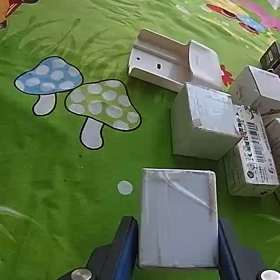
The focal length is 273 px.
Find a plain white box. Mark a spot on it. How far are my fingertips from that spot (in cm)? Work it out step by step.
Where the fingertips would meet: at (173, 223), depth ~ 13.1 cm
Plain white box: at (177, 216), depth ~ 10.9 cm
Forward = object depth - fingertip depth = 10.9 - 13.1 = -2.2 cm
Right of the fingertips ~ 0.2 cm
Down from the fingertips ~ -0.9 cm
Total distance = sqrt(forward**2 + right**2 + down**2) = sqrt((-2.2)**2 + 0.2**2 + (-0.9)**2) = 2.4 cm
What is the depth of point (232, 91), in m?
0.254
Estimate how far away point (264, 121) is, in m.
0.240
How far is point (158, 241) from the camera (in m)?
0.103
